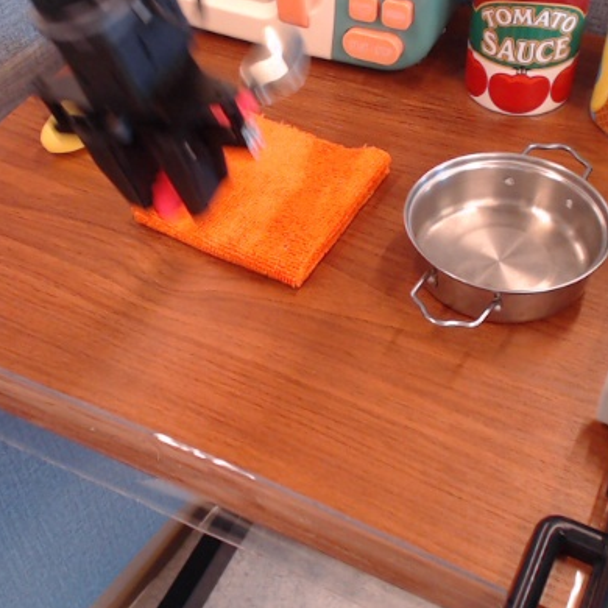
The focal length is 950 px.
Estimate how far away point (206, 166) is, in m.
0.396
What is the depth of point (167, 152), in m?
0.386
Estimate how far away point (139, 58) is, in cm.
36.8
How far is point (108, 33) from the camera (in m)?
0.350
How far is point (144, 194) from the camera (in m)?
0.431
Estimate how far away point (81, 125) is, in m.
0.407
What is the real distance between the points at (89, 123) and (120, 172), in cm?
2.4
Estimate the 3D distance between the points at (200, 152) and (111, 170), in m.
0.049
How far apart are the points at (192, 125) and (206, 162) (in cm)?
1.9
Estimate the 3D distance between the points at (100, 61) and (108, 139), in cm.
4.8
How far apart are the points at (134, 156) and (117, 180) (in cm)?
1.4
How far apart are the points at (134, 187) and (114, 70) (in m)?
0.073
